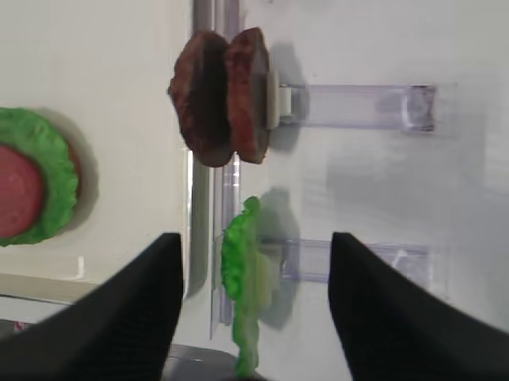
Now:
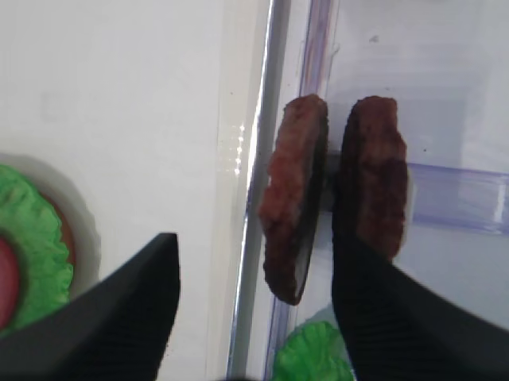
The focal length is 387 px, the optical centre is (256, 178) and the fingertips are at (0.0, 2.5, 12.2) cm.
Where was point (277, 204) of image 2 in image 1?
[176, 84]
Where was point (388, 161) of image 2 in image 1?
[238, 53]
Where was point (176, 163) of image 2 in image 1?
[145, 102]
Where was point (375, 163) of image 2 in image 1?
[231, 55]
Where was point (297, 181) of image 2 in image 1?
[187, 70]
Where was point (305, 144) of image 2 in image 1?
[195, 51]
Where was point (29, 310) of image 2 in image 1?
[50, 211]
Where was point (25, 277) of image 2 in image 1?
[46, 187]
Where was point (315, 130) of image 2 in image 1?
[201, 44]
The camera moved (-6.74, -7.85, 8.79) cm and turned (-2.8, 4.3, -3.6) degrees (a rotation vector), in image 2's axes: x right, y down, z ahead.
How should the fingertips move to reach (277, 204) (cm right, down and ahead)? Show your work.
Match in image 1: (176, 84)
Lens distortion: small
Without the rotation = (176, 84) rotated by (2.8, -4.3, 3.6) degrees = (151, 56)
Disparity in y = 56 − 204 = -148 px
Pixels from centre = 56 − 178 = -122 px
Depth = (focal length × move down − pixels from centre × move ahead) / disparity = (387 × (-7.85) − (-122) × 8.79) / (-148) = (-3037.95 − (-1072.38)) / (-148) = -1965.57 / (-148) = 13.3 cm
Right of the camera = (x − centre x) × depth / focal length = (277 − 256) × 13.3 / 387 = 0.7 cm
Down from the camera = (y − centre y) × depth / focal length = (204 − 178) × 13.3 / 387 = 0.9 cm
From the fingertips = (right, down, depth) − fingertips = (0.7, 0.9, 13.3) − (0.0, 2.5, 12.2) = (0.7, -1.6, 1.1) cm
Between the fingers? no
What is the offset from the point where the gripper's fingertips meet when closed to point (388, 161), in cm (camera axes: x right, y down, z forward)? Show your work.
Match in image 1: (238, 53)
Lens distortion: small
Without the rotation = (238, 53) rotated by (2.8, -4.3, 3.6) degrees = (217, 29)
Disparity in x = 217 − 388 = -171 px
Pixels from centre = 217 − 256 = -39 px
Depth = (focal length × move right − pixels from centre × move ahead) / disparity = (387 × (-6.74) − (-39) × 8.79) / (-171) = (-2608.38 − (-342.81)) / (-171) = -2265.57 / (-171) = 13.2 cm
Right of the camera = (x − centre x) × depth / focal length = (388 − 256) × 13.2 / 387 = 4.5 cm
Down from the camera = (y − centre y) × depth / focal length = (161 − 178) × 13.2 / 387 = -0.6 cm
From the fingertips = (right, down, depth) − fingertips = (4.5, -0.6, 13.2) − (0.0, 2.5, 12.2) = (4.5, -3.1, 1.0) cm
Between the fingers? no
